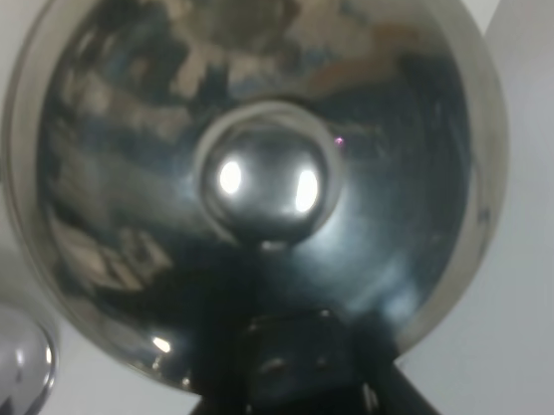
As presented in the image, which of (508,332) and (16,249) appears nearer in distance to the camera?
(16,249)

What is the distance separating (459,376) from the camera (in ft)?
1.42

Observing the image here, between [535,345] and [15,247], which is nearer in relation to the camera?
[15,247]

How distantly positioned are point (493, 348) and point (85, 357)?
276 mm

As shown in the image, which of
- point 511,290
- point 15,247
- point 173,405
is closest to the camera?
point 15,247

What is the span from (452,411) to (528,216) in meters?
0.15

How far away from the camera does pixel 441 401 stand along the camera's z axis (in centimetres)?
44.5

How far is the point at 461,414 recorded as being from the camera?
434mm

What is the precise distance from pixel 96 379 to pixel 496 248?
0.27 meters

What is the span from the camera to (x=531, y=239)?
387mm

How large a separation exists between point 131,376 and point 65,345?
0.05 m

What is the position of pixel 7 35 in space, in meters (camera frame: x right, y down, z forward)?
(-0.074, -0.047, 0.170)

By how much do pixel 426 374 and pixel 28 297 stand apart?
1.050 ft

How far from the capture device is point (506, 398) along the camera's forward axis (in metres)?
0.41

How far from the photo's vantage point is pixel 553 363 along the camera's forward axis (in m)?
0.38

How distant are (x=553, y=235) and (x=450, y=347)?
0.365 ft

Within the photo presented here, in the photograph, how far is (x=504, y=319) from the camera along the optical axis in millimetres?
404

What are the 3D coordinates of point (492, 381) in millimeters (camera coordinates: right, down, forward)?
(147, 119, 414)

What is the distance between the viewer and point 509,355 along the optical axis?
15.88 inches

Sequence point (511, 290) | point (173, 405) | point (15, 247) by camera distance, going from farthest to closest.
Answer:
point (511, 290), point (173, 405), point (15, 247)

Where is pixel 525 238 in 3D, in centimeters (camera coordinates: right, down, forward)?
(15.9, 2.0, 39.0)

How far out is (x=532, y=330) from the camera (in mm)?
391

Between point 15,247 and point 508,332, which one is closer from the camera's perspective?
point 15,247
